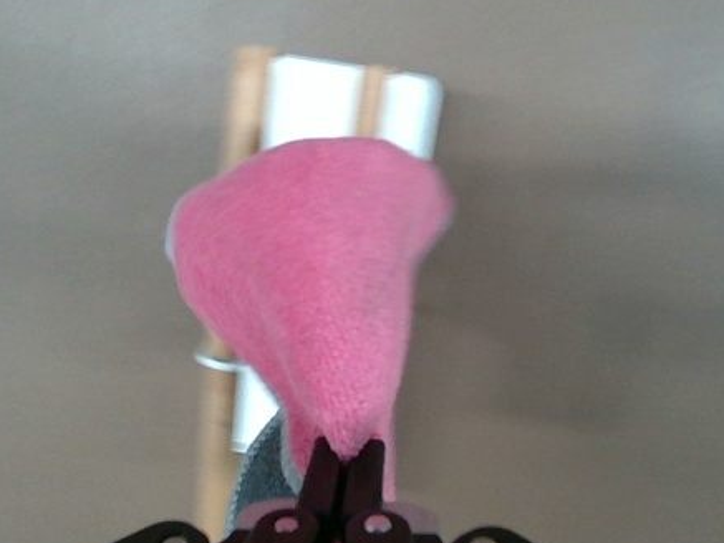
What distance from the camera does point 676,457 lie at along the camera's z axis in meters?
0.396

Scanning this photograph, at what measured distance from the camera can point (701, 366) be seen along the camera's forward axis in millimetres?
378

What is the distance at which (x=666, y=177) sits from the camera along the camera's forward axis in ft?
1.145

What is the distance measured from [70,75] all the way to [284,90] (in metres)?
0.121

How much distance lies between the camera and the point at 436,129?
35.2 centimetres

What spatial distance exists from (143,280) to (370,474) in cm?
28.4

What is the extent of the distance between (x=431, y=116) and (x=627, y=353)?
18.3cm

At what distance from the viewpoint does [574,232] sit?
362mm

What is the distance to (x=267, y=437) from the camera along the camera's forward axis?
18.5 cm

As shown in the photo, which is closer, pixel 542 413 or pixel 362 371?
pixel 362 371

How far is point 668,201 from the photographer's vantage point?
1.156 ft

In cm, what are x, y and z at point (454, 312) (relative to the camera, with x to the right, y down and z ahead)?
(5.5, 2.4, 38.0)

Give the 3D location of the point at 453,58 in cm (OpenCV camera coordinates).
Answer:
(4.9, -11.5, 34.1)

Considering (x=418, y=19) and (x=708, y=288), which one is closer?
(x=418, y=19)

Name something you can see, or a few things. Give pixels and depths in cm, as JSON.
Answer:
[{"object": "cloth", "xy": [318, 283], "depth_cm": 15.1}]

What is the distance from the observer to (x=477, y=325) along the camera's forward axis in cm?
38.2

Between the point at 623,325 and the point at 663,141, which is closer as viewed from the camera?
the point at 663,141

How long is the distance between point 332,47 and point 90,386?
25.8cm
